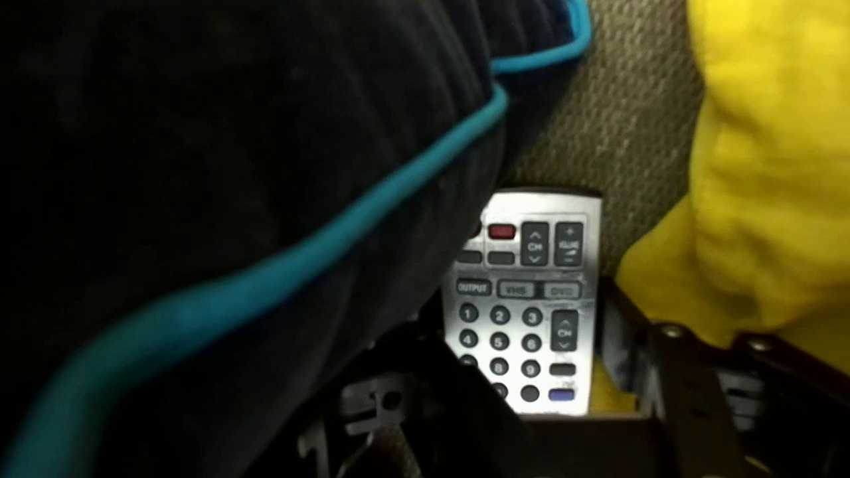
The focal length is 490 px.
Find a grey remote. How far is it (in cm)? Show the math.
Position in the image: (520, 281)
Opposite edges: (443, 297), (595, 304)
Apparent size = √((595 − 443)² + (304 − 297)²) = 152 px
Real size ≈ 4.9 cm
Distance from the camera = focal length × real size ÷ apparent size = 490 × 4.9 ÷ 152 = 15.8 cm
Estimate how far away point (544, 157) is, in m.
0.16
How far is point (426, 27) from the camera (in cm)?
8.0
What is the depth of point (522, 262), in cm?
15.5
